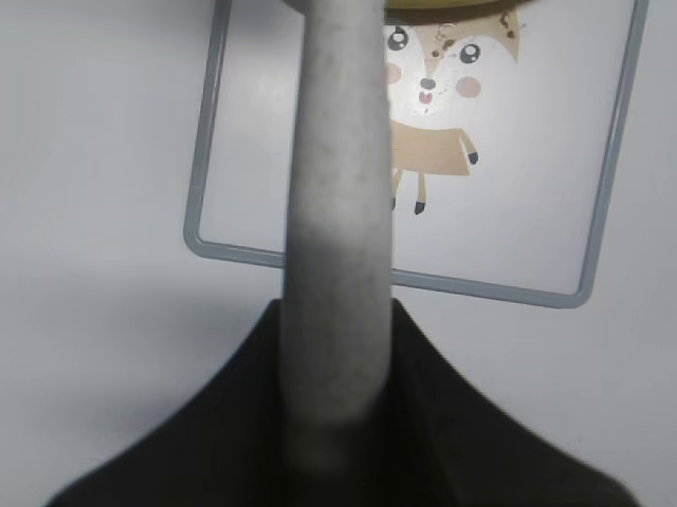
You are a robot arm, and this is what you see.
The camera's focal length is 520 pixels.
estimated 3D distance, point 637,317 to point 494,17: 18 centimetres
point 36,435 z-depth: 28 centimetres
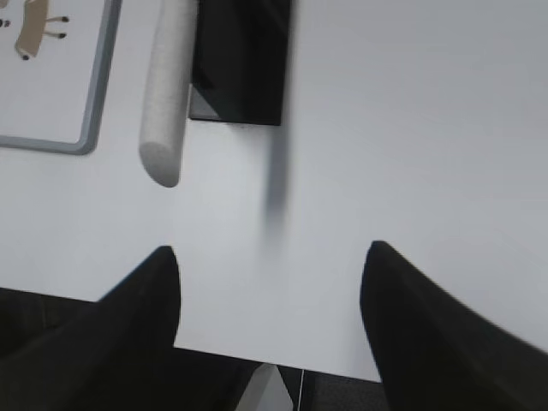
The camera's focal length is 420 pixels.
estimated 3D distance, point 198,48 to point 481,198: 23 centimetres
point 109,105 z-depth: 37 centimetres
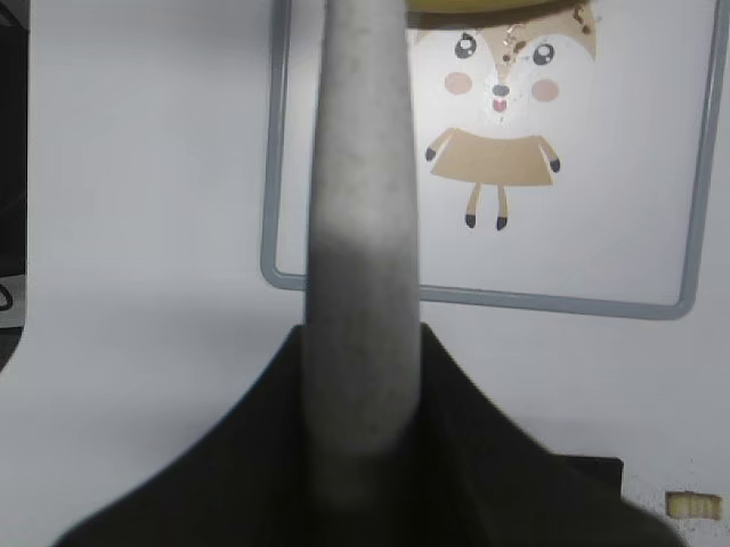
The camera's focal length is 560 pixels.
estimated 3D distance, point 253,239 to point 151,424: 11 centimetres
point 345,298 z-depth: 9 centimetres
